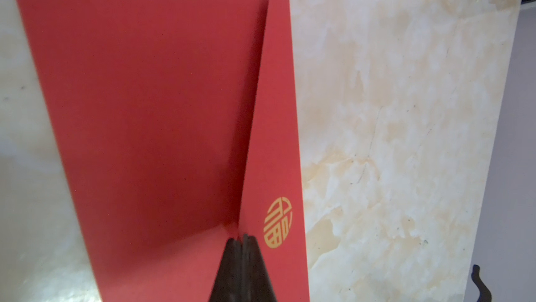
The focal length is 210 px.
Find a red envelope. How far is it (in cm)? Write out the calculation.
Position in the image: (158, 111)
Edge pixels: (61, 159), (298, 143)
Size in the image = √((298 - 61)² + (159 - 143)²) = 238 px
Physical size ≈ 11.5 cm
Distance from the camera = focal length × physical size / size in the image = 210 × 11.5 / 238 = 10.1 cm
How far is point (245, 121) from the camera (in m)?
0.112
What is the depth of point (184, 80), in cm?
9.5
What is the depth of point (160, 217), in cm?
9.8
